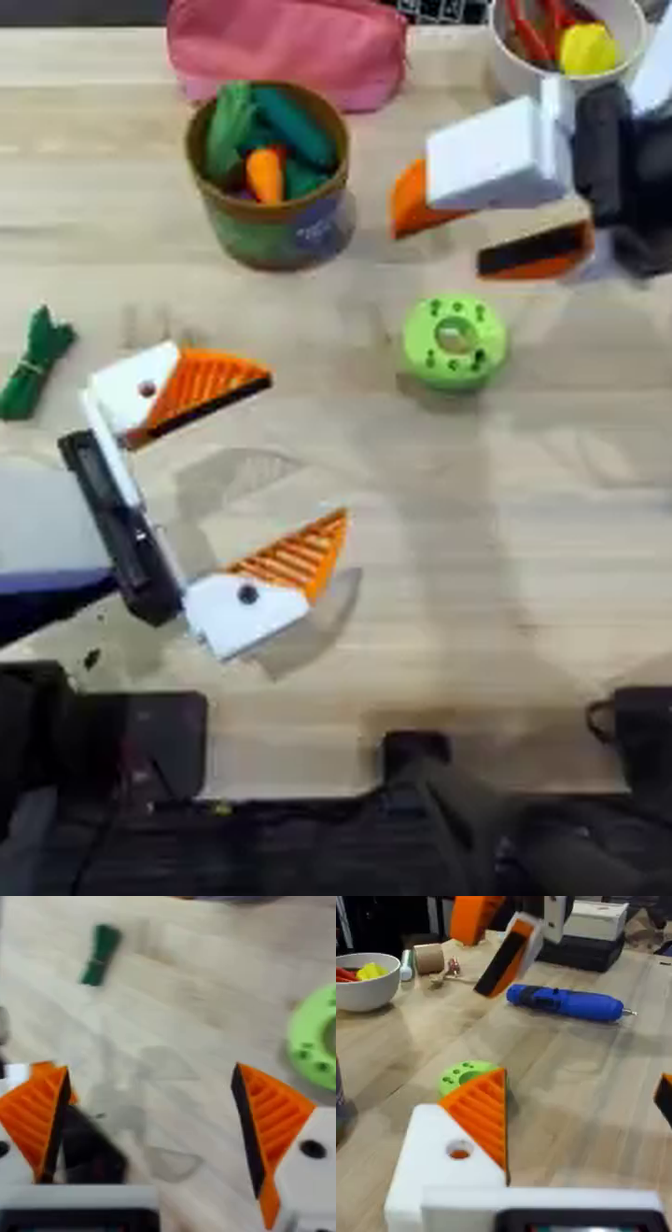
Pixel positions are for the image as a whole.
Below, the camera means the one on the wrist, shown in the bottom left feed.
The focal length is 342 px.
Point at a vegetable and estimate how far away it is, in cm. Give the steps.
Location: (98, 953)
Edges: (93, 985), (110, 926)
Size in the image = √((110 - 93)² + (985 - 926)²) = 61 px
Real size ≈ 9.1 cm
Depth = focal length × real size / size in the image = 342 × 9.1 / 61 = 51.0 cm
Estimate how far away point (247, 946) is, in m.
0.342
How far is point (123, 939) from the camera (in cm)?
48.6
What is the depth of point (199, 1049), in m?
0.400
